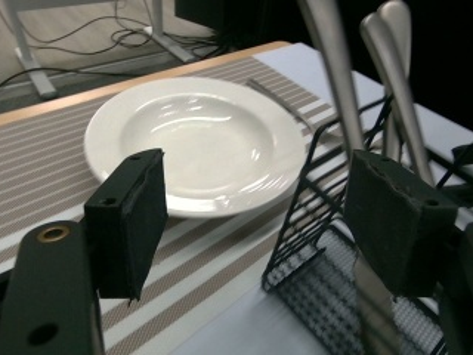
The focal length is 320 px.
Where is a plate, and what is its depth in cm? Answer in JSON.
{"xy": [228, 138], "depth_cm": 35.9}
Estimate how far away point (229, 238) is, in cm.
27.6
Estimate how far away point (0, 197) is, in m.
0.279
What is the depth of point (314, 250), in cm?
27.2
